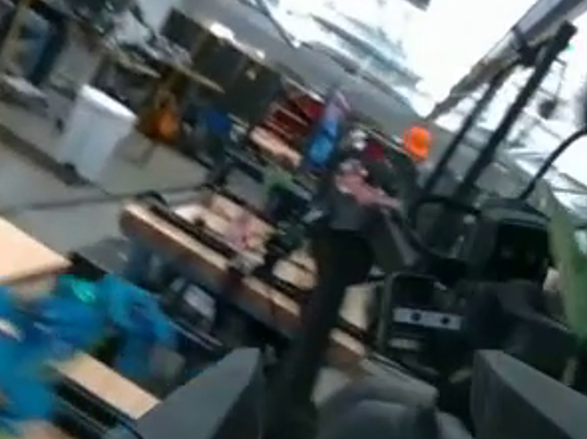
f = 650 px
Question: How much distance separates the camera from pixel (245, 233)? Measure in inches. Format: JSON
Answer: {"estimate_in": 83}

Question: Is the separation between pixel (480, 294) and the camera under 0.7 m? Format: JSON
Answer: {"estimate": true}

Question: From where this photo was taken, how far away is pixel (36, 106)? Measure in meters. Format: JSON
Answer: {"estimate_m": 5.41}

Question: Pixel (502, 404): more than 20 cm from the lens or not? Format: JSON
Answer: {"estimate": false}

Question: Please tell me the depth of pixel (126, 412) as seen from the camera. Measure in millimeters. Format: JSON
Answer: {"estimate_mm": 812}

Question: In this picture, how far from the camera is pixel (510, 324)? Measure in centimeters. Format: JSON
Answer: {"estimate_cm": 40}

